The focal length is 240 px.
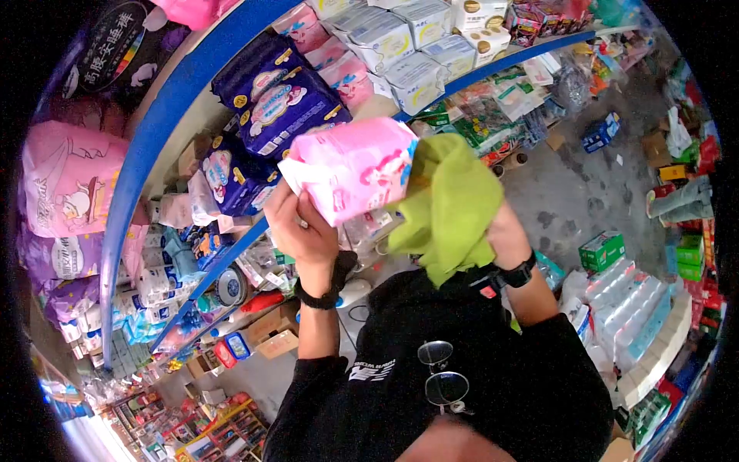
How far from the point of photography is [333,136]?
194mm

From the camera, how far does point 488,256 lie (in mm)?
269

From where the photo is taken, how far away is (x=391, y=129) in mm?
207

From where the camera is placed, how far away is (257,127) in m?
0.340

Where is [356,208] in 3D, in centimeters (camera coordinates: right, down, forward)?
(-1.6, -3.2, 23.2)

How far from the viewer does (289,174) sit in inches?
7.59

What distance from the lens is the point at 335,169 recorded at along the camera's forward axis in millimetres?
186

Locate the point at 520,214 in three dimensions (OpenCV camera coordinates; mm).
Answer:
(839, -148, 1156)

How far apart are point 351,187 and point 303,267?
0.137 m

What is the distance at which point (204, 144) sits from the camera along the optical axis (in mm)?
390

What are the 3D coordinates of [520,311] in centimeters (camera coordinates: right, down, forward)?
(23.5, 11.3, 31.2)

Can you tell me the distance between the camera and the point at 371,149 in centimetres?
19.4

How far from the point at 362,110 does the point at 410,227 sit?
1.020 feet

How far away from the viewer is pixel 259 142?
356 mm

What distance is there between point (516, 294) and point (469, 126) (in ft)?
1.861

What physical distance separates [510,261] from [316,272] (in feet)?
0.833
